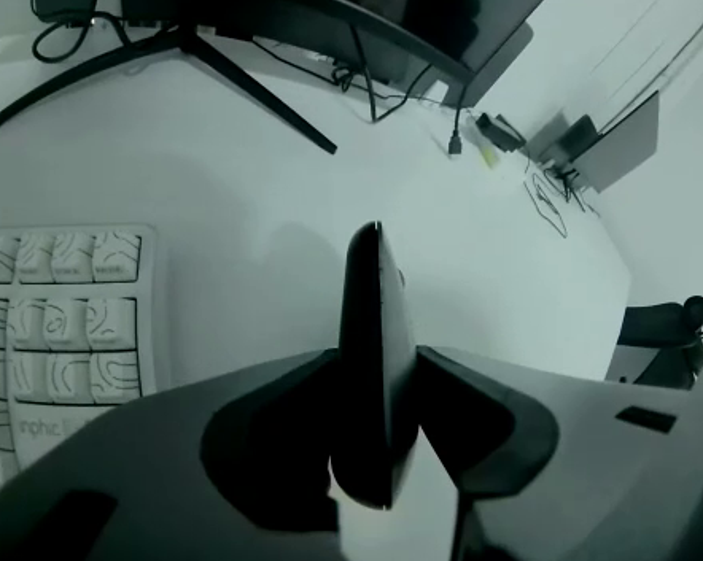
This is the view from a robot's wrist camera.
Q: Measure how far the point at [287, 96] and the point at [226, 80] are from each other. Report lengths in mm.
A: about 66 millimeters
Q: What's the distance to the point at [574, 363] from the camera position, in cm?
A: about 23.8 centimeters
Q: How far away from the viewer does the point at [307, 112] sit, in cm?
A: about 21.1 centimeters
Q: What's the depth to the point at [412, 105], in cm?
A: about 34.5 centimeters
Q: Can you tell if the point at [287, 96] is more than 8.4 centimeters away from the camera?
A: yes
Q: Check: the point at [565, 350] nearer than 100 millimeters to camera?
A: no
